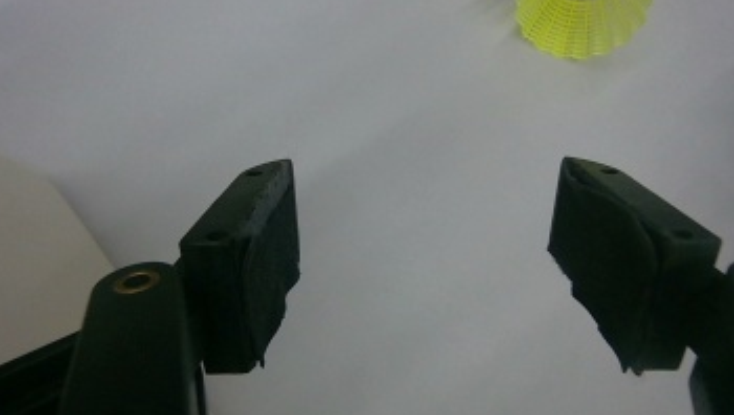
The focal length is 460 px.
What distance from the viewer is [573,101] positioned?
0.26 meters

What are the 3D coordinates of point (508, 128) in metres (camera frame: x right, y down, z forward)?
(0.080, -0.044, 0.251)

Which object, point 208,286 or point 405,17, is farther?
point 405,17

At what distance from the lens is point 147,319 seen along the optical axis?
6.6 cm

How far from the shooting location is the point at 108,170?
23.5 centimetres

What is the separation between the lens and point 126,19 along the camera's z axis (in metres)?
0.25

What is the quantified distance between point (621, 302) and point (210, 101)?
22.1 cm

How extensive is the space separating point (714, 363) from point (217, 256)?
0.259ft

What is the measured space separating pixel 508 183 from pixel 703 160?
0.398 feet

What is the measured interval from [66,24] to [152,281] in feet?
0.78

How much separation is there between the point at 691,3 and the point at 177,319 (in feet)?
1.12

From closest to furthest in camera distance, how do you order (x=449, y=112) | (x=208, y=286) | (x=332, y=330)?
1. (x=208, y=286)
2. (x=332, y=330)
3. (x=449, y=112)

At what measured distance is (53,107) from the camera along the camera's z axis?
24.0 cm

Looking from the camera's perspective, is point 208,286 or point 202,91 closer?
point 208,286

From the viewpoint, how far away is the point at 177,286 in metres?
0.07

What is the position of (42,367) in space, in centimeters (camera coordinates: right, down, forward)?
(-4.7, 2.3, 6.8)

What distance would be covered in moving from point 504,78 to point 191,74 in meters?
0.17

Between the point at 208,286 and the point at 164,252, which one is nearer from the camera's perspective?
the point at 208,286

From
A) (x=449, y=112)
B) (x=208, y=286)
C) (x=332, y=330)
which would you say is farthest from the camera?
(x=449, y=112)

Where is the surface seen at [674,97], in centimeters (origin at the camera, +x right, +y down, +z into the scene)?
(18.4, -6.6, 26.0)

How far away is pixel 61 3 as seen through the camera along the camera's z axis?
9.84 inches

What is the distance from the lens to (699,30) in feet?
0.88

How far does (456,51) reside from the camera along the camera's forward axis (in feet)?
0.84
